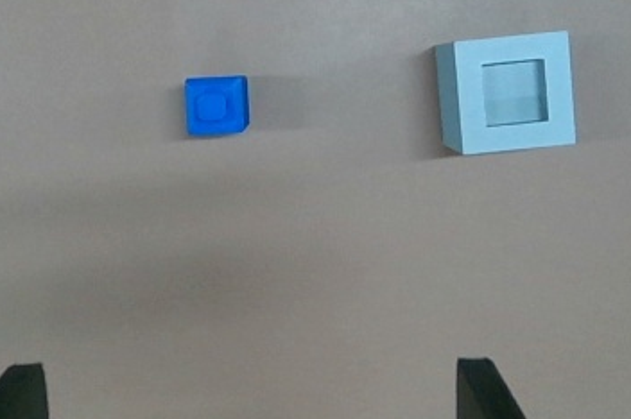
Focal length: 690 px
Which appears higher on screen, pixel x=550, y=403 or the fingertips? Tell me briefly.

The fingertips are higher in the camera image.

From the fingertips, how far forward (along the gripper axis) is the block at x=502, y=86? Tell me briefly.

40.9 centimeters.

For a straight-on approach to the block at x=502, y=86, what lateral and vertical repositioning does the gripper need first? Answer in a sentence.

That's 16.9 centimeters right and 2.8 centimeters up.

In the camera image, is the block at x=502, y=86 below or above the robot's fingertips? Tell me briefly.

The block at x=502, y=86 appears above the robot's fingertips in the camera image.

